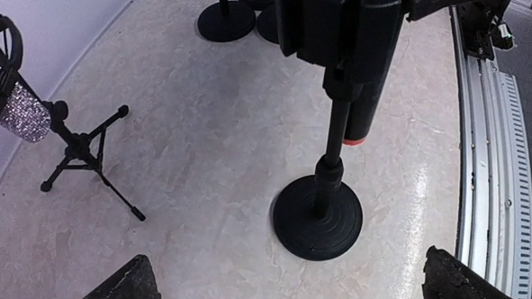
how do i move the hand so it points straight at the sparkly microphone seen at 22,113, left/right and up/down
Answer in a sentence. The move is 212 mm left and 4 mm up.
What distance along the pointing axis separates the jaws from the sparkly microphone seen at 22,113? Tell me briefly. Around 113 mm to go.
